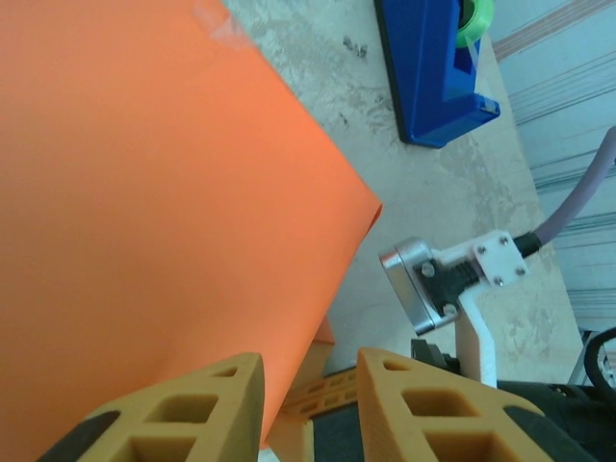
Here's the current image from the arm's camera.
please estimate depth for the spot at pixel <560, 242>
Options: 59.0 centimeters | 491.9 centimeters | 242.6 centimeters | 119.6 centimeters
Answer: 59.0 centimeters
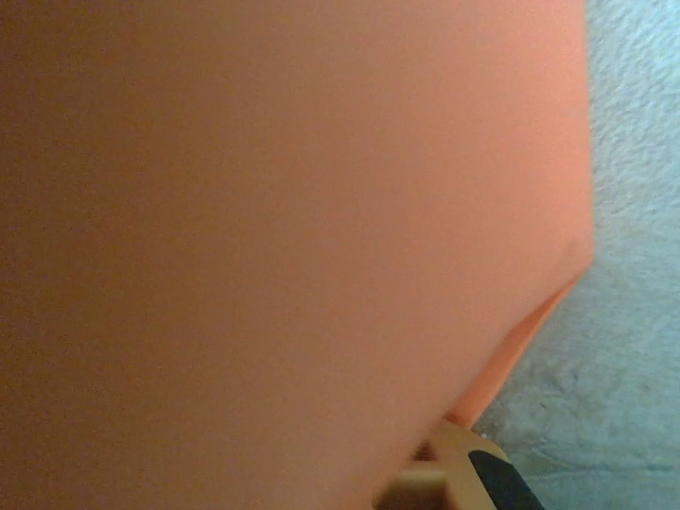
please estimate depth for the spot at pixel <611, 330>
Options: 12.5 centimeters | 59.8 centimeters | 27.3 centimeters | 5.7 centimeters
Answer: 5.7 centimeters
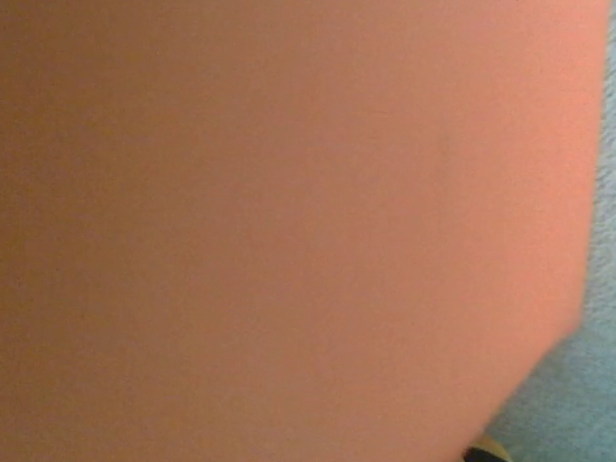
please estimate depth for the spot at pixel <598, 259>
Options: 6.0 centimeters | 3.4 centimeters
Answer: 6.0 centimeters
